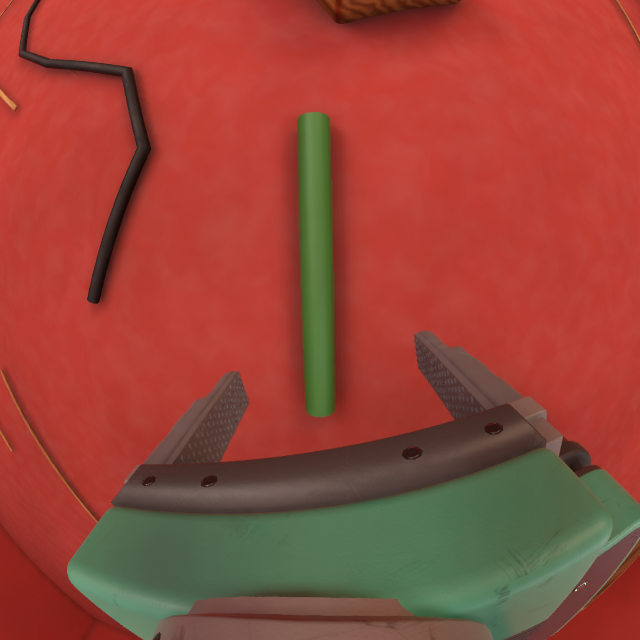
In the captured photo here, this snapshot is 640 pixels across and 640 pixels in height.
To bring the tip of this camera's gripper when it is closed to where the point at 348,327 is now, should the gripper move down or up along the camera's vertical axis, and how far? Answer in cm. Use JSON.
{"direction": "up", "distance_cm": 2.2}

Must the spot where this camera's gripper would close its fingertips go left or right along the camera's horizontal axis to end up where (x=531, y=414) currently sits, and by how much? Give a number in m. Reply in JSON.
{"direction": "right", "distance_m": 0.057}

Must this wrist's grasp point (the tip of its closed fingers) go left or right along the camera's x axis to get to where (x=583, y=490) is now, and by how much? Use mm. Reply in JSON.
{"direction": "right", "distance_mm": 41}

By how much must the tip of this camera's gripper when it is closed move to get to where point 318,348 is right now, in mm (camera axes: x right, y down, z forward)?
(-7, -1, 139)

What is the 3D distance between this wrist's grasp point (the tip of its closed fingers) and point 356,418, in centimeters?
22.2

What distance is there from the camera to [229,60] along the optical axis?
0.905 feet

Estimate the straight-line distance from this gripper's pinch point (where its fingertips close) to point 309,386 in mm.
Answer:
161

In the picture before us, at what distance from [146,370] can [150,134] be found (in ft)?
1.065

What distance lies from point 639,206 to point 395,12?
0.510 meters

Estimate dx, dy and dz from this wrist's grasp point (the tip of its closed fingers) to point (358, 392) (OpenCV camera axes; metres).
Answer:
(0.043, 0.060, 0.186)

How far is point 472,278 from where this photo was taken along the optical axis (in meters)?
0.332

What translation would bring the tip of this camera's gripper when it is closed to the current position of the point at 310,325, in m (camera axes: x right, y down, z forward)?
(-0.015, -0.025, 0.135)

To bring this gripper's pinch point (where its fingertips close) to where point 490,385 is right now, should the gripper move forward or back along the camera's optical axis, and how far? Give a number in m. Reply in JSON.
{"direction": "back", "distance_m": 0.088}

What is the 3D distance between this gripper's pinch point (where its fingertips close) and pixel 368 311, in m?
0.175

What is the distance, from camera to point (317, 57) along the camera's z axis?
27.5cm

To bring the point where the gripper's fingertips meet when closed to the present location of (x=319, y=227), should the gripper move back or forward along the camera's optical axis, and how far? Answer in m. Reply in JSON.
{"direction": "forward", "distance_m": 0.110}

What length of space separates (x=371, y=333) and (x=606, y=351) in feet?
1.405

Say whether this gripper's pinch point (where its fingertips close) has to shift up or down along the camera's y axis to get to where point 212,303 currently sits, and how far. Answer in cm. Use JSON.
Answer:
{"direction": "up", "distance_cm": 5.1}

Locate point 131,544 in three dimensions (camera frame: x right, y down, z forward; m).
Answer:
(-0.040, 0.048, 0.043)

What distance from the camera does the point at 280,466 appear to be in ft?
0.223
